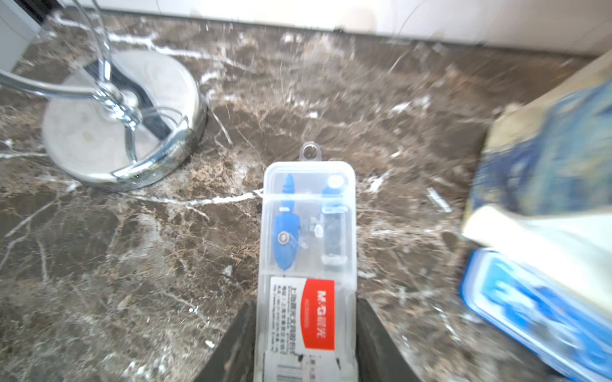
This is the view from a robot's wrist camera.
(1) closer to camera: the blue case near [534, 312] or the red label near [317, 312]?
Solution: The red label is closer.
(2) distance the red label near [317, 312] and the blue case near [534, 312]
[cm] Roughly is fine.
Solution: They're about 19 centimetres apart.
